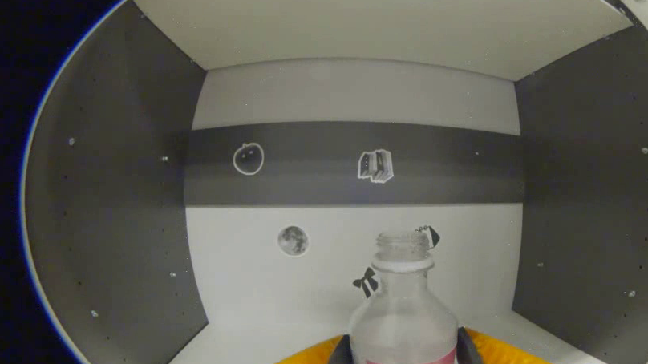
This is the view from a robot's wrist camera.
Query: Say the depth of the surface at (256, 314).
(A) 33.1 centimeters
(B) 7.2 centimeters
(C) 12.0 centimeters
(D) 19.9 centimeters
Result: (A) 33.1 centimeters
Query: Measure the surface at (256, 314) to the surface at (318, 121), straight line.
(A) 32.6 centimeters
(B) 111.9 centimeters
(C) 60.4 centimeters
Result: (A) 32.6 centimeters
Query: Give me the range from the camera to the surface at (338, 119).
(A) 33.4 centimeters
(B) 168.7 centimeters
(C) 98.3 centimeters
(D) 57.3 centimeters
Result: (A) 33.4 centimeters
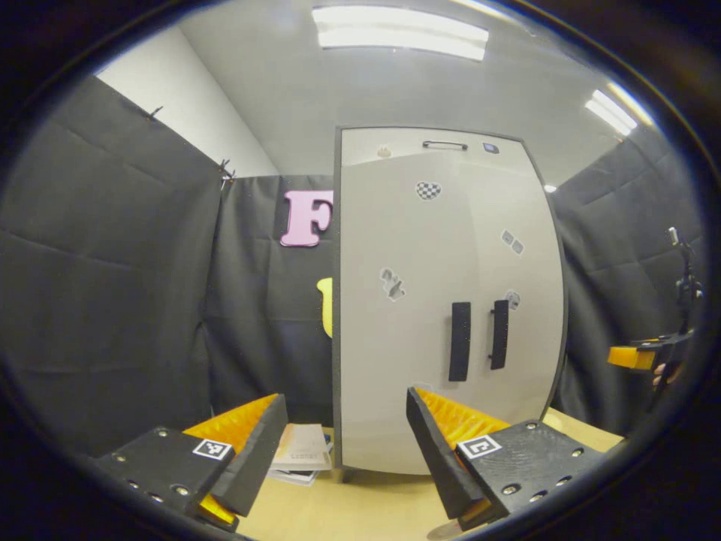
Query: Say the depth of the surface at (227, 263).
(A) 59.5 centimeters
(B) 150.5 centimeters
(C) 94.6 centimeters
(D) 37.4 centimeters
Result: (C) 94.6 centimeters
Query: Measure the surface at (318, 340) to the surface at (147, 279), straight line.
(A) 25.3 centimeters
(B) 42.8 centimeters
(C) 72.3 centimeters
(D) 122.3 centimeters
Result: (C) 72.3 centimeters
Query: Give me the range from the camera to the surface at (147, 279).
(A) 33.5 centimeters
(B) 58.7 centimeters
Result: (B) 58.7 centimeters
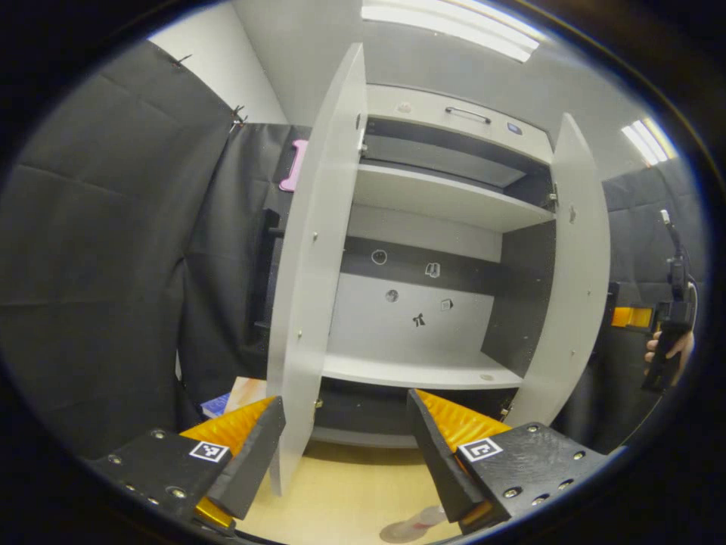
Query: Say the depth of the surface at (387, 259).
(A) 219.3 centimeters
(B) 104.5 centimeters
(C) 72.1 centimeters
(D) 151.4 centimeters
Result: (C) 72.1 centimeters
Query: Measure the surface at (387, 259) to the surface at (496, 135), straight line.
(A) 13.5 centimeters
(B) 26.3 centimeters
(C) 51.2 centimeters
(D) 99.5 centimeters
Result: (C) 51.2 centimeters
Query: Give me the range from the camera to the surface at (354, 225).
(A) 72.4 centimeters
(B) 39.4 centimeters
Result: (A) 72.4 centimeters
